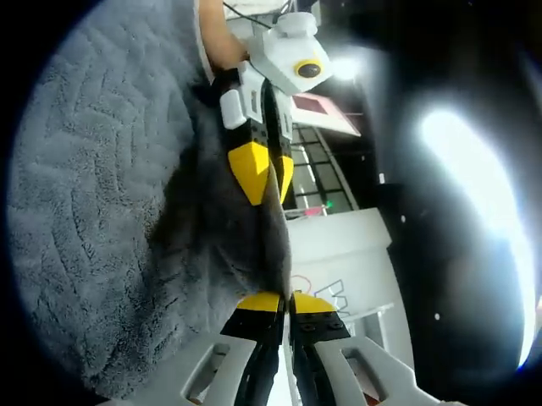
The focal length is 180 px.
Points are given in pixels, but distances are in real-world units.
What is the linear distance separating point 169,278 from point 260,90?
170mm

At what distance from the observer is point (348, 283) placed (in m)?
2.433

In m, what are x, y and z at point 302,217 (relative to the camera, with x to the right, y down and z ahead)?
(0.343, 0.116, 2.899)

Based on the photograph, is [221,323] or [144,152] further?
[221,323]

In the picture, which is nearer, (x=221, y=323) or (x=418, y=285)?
(x=221, y=323)

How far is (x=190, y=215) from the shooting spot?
126mm

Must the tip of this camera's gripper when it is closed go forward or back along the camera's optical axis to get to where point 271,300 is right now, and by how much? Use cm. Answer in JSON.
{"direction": "back", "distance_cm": 3.1}

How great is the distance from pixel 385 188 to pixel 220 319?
122.62 inches

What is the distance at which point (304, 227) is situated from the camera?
2.803 m

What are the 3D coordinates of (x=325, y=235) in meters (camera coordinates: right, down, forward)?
(0.680, 0.385, 2.702)

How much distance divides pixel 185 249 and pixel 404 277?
3.033 metres

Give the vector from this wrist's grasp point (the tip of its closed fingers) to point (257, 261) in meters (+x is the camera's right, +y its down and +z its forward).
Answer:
(-0.032, -0.013, 0.016)

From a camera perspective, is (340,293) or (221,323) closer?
(221,323)

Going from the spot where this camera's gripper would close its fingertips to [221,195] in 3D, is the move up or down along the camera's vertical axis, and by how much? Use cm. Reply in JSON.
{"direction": "up", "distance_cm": 6.7}

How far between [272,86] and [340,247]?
2.680m

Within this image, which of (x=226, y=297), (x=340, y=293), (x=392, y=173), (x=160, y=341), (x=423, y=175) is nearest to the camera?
(x=160, y=341)

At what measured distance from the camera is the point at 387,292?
7.427 feet

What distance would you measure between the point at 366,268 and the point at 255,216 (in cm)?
289.6

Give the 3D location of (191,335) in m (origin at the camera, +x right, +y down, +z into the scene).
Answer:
(-0.069, 0.096, 0.100)

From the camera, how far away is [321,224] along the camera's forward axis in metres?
2.810

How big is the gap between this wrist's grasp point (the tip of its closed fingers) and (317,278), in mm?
2647

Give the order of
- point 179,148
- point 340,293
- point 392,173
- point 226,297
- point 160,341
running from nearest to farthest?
point 160,341, point 179,148, point 226,297, point 392,173, point 340,293

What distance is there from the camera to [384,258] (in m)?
2.566

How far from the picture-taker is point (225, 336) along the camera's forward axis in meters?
0.060

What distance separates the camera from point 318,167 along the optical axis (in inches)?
177.70

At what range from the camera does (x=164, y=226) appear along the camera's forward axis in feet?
0.319

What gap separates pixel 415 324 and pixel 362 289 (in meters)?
1.127
